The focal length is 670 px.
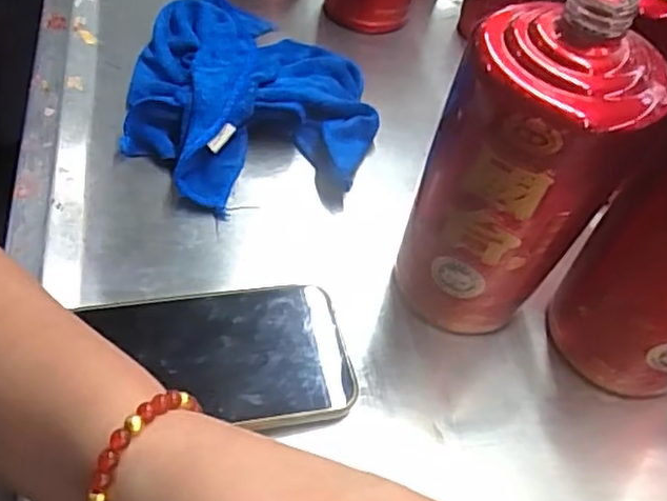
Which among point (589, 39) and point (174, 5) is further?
point (174, 5)

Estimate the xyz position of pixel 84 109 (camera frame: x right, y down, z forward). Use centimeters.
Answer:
(-17.8, -10.0, 45.6)

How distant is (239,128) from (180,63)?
0.314ft

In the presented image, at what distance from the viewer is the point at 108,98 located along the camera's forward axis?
0.47 m

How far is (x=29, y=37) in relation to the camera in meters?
1.39

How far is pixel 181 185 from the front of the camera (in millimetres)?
409

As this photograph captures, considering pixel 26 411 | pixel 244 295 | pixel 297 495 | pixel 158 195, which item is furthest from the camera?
pixel 158 195

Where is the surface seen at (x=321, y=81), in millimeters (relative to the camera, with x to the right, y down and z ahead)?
(-10, -124, 480)

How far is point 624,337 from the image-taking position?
0.35 meters

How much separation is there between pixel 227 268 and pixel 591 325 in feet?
0.65

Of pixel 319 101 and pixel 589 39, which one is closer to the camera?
pixel 589 39

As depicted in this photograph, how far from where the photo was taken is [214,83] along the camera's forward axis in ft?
1.42

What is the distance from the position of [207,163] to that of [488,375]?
0.21m

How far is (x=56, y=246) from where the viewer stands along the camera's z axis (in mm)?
383

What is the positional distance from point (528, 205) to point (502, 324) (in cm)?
12.3

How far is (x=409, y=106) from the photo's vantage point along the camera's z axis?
519 mm

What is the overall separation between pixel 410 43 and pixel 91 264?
333 mm

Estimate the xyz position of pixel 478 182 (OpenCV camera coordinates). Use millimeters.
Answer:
(63, -31, 305)

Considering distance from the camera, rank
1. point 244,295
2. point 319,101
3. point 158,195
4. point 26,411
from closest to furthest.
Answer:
point 26,411, point 244,295, point 158,195, point 319,101

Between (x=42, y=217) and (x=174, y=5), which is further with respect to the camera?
(x=174, y=5)

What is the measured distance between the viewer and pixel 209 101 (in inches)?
16.71

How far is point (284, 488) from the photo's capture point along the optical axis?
0.632 ft
